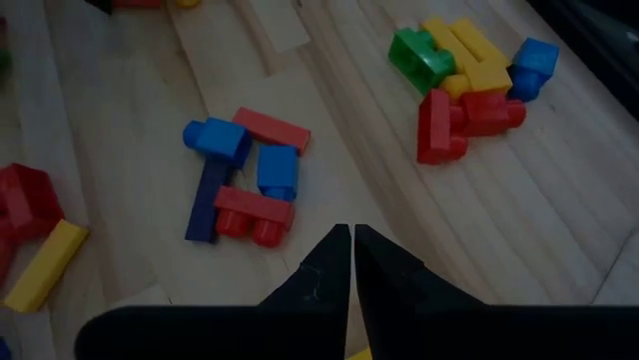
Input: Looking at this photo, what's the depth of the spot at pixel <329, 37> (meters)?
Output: 0.368 m.
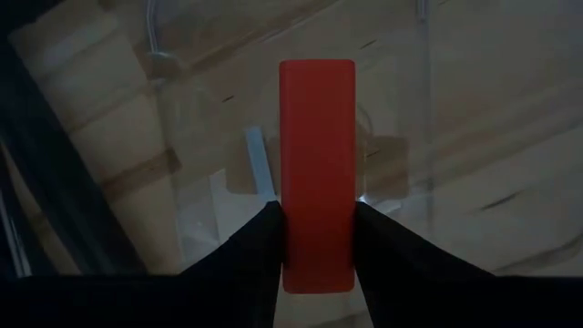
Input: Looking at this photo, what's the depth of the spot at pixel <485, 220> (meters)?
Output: 0.165 m.
